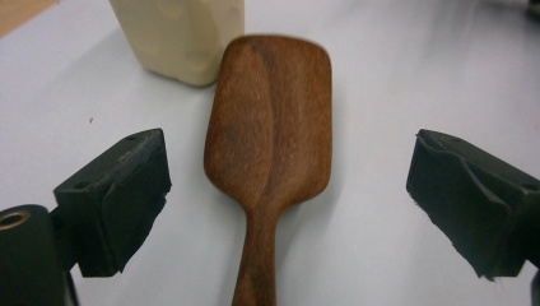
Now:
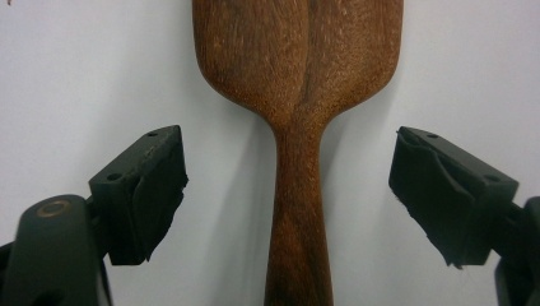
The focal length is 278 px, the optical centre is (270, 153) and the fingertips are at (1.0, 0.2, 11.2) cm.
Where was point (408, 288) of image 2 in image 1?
out of view
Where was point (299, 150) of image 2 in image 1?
[260, 226]
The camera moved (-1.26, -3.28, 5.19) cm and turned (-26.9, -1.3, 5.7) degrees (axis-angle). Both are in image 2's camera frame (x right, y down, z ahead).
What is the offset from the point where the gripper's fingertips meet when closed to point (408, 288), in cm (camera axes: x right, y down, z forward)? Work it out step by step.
Same point in image 1: out of view, so can't triangulate
Depth by eye ≈ 13.5 cm
Right of the camera ≈ 6.8 cm
Down from the camera ≈ 6.7 cm
From the fingertips = (right, down, depth) - fingertips = (6.8, 6.7, 13.5) - (1.0, 0.2, 11.2) = (5.8, 6.5, 2.3) cm
Between the fingers? no
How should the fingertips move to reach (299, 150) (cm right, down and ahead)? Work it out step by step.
Same point in image 1: (260, 226)
Lens distortion: small
Without the rotation = (260, 226) rotated by (26.9, 1.3, -5.7) degrees = (267, 93)
Disparity in y = 93 - 150 = -57 px
Pixels from centre = 93 - 153 = -60 px
Depth = (focal length · move down - pixels from centre · move ahead) / disparity = (278 · (-3.28) - (-60) · 5.19) / (-57) = (-911.84 - (-311.4)) / (-57) = -600.44 / (-57) = 10.5 cm
Right of the camera = (x - centre x) · depth / focal length = (299 - 270) · 10.5 / 278 = 1.1 cm
Down from the camera = (y - centre y) · depth / focal length = (150 - 153) · 10.5 / 278 = -0.1 cm
From the fingertips = (right, down, depth) - fingertips = (1.1, -0.1, 10.5) - (1.0, 0.2, 11.2) = (0.1, -0.3, -0.7) cm
Between the fingers? yes
